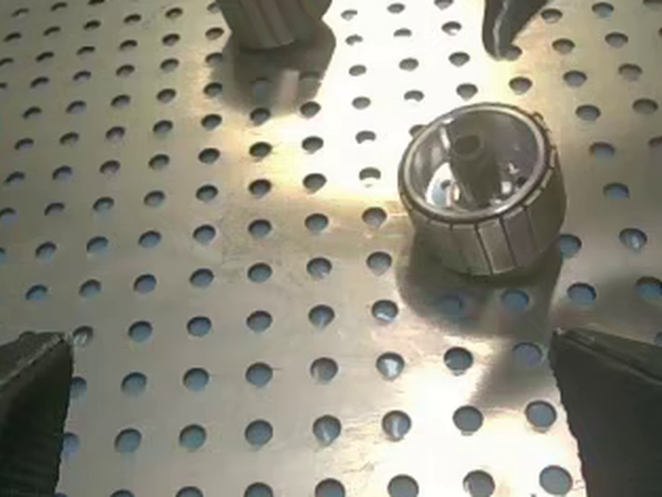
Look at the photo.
Q1. Depth of the spot at pixel [624, 178] from the viewer (mm)?
A1. 216 mm

Q2. distance camera the spot at pixel [440, 305]
Report lengths in mm.
A2. 197 mm

Q3. the camera and the spot at pixel [1, 1] more than 600 mm apart? Answer yes or no.
A3. No

